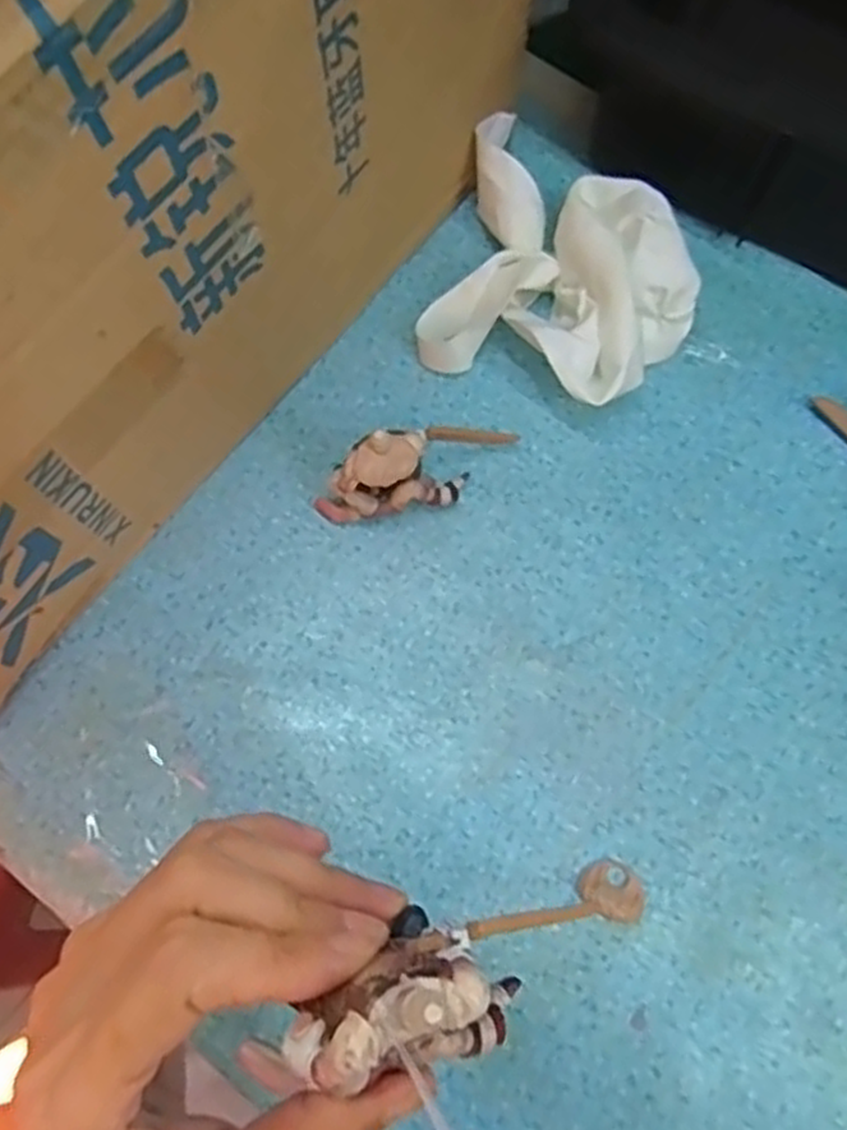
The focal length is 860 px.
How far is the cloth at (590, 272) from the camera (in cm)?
38.2
